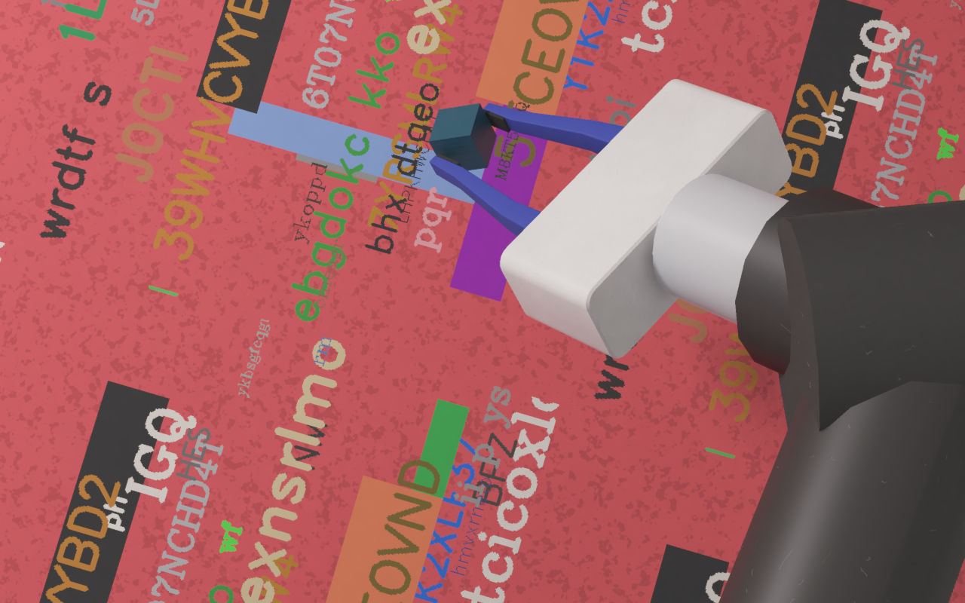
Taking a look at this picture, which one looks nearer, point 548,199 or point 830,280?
point 830,280

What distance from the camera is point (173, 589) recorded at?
3.778 feet

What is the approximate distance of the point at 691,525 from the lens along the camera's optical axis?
1154 mm

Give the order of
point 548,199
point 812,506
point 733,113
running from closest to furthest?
point 812,506
point 733,113
point 548,199

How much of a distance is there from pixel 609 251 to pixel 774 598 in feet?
0.65

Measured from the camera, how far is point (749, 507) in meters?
1.16

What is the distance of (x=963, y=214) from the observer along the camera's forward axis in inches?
31.28

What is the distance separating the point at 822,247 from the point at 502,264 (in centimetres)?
17.8

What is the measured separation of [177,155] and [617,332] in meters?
0.37

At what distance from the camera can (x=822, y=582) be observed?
743 millimetres

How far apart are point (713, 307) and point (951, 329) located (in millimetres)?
133

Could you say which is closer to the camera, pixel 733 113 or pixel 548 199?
pixel 733 113

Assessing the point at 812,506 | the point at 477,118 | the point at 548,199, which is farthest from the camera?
the point at 548,199

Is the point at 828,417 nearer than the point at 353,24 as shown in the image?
Yes

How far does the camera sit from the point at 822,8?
1.18 meters

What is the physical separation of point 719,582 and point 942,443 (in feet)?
1.32

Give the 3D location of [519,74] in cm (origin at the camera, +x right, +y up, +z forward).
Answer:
(2.1, 12.7, 117.9)

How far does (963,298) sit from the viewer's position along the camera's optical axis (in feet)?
2.52

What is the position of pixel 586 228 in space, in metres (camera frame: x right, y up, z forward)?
(0.045, 0.032, 0.905)

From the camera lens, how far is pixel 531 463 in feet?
3.80

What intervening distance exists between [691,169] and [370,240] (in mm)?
308

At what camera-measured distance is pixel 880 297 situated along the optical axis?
0.77 m

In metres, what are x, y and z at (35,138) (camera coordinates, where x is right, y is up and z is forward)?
(-0.251, 0.092, 1.176)
